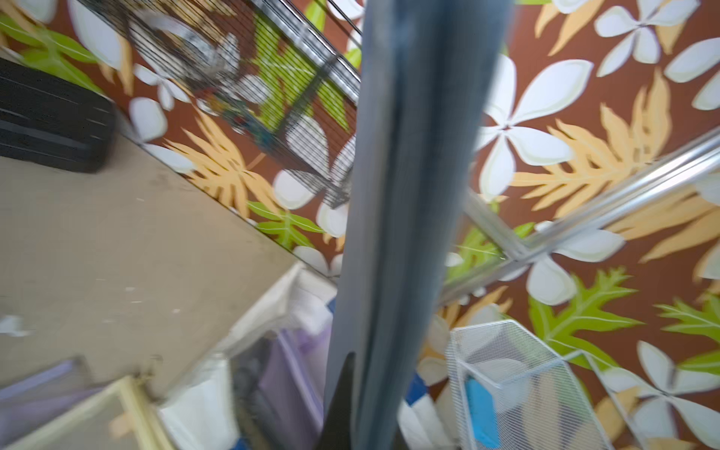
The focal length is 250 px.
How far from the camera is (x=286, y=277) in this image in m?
0.33

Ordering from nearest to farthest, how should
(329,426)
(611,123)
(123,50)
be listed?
(329,426) → (611,123) → (123,50)

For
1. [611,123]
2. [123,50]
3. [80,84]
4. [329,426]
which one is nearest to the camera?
[329,426]

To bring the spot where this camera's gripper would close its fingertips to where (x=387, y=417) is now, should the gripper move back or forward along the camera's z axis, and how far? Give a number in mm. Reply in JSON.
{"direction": "back", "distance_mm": 32}

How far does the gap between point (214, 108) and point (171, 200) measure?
0.625 ft

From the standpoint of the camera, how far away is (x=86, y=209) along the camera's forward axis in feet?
1.33

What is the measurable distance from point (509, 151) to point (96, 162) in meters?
0.69

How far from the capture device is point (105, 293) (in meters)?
0.37

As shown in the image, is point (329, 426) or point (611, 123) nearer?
point (329, 426)

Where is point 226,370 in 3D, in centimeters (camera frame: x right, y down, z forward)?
(-10.8, 11.2, 20.6)

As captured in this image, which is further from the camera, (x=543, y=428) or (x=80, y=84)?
(x=80, y=84)

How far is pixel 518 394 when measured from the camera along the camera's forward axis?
1.284 ft

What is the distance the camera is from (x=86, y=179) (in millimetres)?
425

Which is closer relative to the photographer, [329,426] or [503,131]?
[329,426]

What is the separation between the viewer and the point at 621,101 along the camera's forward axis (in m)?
0.36

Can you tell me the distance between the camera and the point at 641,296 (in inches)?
13.48

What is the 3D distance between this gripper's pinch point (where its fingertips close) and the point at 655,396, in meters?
0.40

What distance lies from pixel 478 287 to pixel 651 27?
17.86 inches

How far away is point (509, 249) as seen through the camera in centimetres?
49.7

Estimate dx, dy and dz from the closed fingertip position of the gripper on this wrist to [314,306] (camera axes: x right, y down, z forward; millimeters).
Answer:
(-61, 56, 255)

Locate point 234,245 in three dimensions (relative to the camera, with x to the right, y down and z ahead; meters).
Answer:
(-0.263, 0.043, 0.538)

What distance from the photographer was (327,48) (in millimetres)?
369

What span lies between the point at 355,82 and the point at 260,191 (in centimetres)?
30.5

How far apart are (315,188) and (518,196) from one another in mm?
388

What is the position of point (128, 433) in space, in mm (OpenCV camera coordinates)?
(-271, 230, 297)

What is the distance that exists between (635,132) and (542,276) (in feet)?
0.82

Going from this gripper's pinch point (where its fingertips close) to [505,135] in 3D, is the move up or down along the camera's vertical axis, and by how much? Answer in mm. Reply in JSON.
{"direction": "up", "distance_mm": 184}
